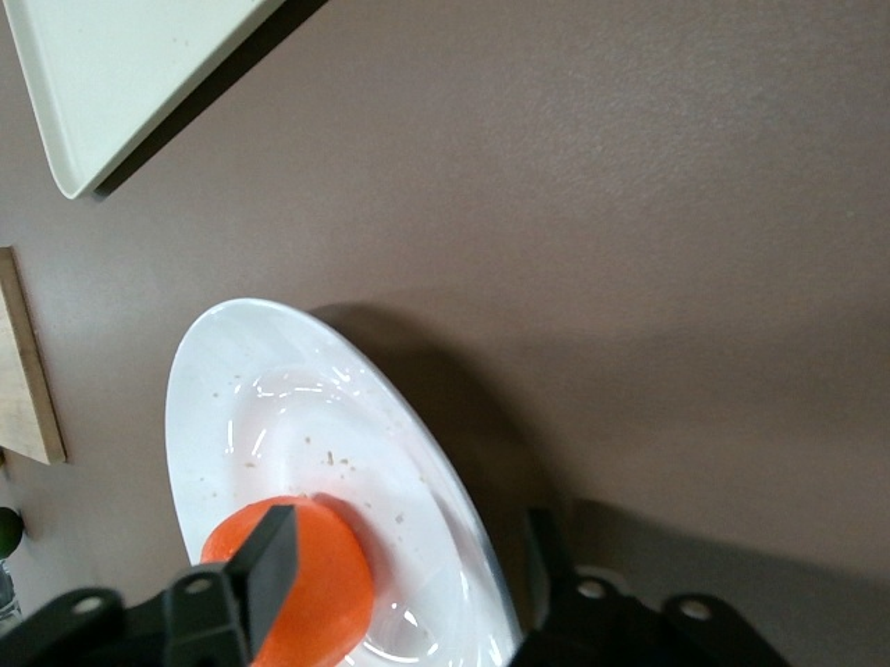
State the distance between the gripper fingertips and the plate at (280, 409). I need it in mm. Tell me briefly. The fingertips are 110 mm from the plate at (280, 409).
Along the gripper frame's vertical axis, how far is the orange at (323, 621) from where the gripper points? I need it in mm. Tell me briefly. Move the gripper 50 mm down.
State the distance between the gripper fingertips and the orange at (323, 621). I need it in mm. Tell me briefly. The fingertips are 67 mm from the orange at (323, 621).
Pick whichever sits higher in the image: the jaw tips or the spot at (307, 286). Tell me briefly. In the image, the spot at (307, 286) appears higher than the jaw tips.
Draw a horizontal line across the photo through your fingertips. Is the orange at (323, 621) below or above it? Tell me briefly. The orange at (323, 621) appears below the fingertips in the photo.
